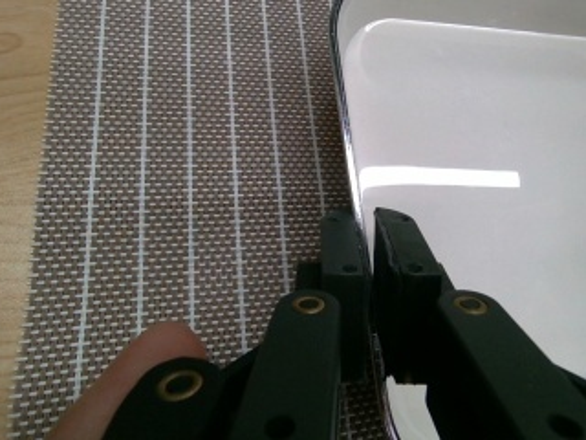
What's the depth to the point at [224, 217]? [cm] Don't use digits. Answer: twelve centimetres
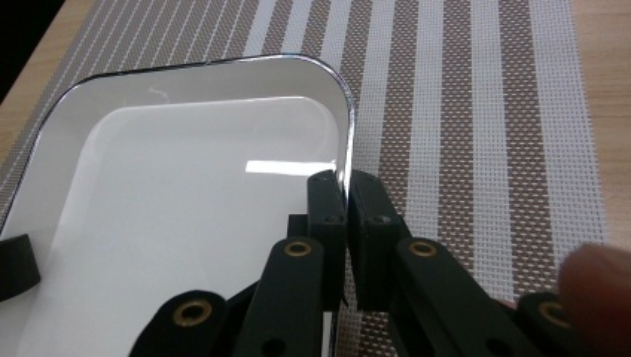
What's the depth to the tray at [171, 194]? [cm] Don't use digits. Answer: fourteen centimetres
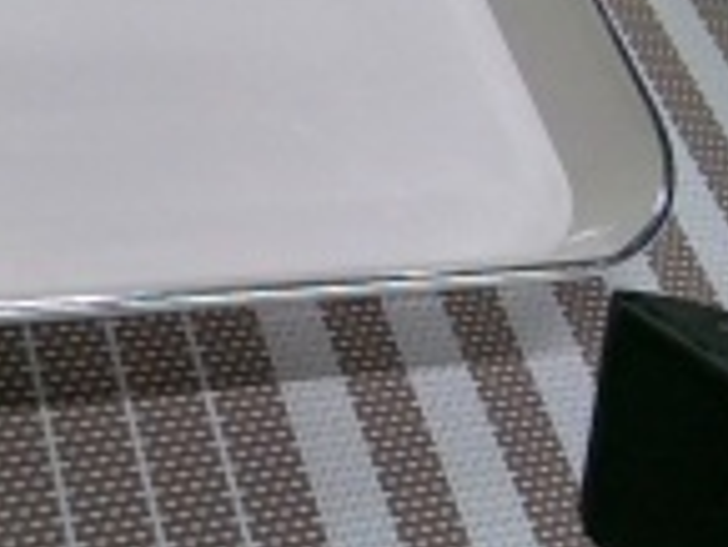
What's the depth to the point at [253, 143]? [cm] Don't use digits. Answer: nineteen centimetres
